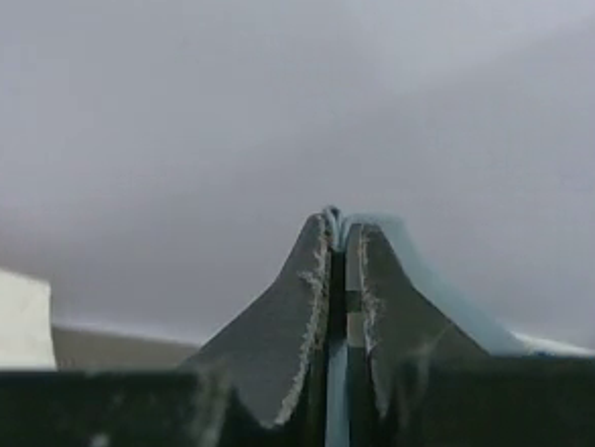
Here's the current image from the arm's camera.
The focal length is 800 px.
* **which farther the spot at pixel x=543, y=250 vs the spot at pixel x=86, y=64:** The spot at pixel x=543, y=250
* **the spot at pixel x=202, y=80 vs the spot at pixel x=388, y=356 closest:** The spot at pixel x=388, y=356
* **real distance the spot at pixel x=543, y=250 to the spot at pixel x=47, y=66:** 26.2 inches
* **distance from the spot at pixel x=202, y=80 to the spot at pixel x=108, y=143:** 4.8 inches
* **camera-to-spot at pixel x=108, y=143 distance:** 34.0 inches
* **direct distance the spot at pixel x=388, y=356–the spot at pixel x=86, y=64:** 30.5 inches
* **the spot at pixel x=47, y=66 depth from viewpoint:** 31.5 inches
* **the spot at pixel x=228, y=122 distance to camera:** 34.3 inches
